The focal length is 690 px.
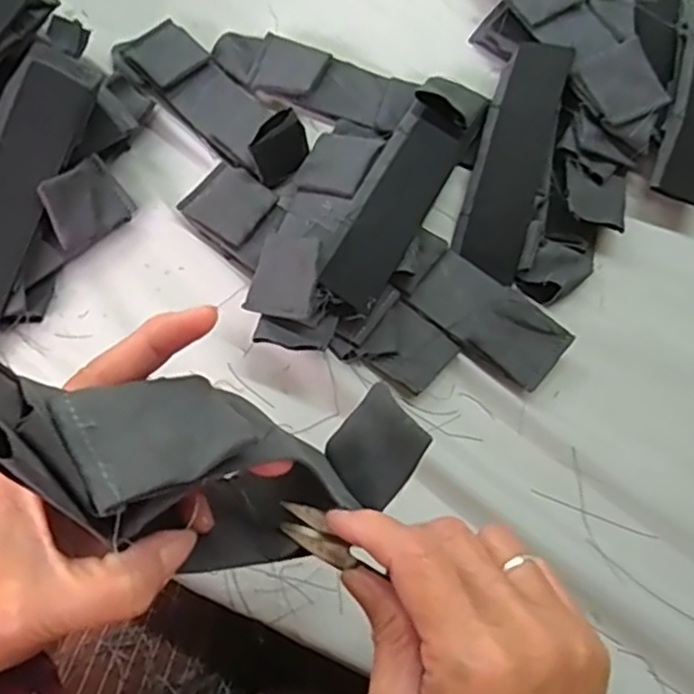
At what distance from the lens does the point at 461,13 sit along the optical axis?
1.756ft

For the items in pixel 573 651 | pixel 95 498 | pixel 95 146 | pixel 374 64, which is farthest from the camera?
pixel 374 64

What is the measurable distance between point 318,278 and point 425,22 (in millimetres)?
255

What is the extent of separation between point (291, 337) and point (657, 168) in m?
0.27

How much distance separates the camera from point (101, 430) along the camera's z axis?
0.21 metres

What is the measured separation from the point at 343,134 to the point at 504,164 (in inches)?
4.45

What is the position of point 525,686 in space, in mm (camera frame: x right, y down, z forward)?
(53, 101, 206)

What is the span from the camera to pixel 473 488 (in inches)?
16.53

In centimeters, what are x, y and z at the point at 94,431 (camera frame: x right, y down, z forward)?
(-7.7, 2.6, 21.0)

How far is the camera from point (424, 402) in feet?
1.41

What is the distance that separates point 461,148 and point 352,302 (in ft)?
0.46

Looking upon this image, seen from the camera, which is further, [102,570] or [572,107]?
[572,107]

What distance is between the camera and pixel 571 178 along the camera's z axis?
0.46 m

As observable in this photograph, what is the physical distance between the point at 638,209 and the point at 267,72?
28.3cm

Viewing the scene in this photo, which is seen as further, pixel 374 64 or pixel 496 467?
pixel 374 64

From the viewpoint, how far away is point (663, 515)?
0.41 meters

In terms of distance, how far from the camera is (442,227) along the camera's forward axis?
0.47 metres

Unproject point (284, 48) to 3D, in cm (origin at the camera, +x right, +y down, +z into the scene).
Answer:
(-4.5, -21.5, 49.8)

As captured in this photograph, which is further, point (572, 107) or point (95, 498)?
point (572, 107)

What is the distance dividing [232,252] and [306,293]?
7.3cm

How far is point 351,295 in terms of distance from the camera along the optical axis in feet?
1.36

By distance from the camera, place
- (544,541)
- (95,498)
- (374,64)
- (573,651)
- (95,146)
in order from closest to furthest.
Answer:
(95,498), (573,651), (544,541), (95,146), (374,64)

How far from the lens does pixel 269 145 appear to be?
439mm
